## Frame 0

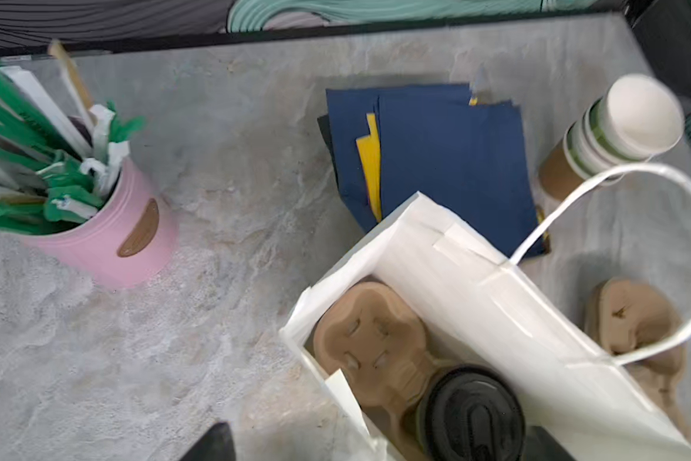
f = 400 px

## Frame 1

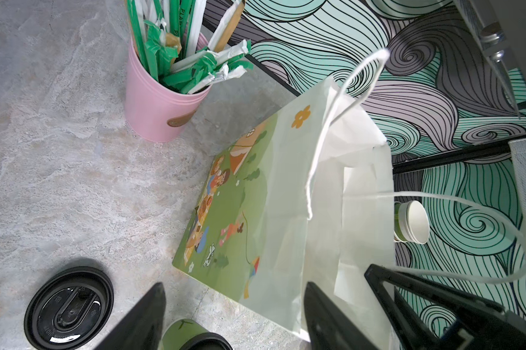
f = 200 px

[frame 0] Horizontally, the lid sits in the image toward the right.
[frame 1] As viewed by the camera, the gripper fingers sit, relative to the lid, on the right.
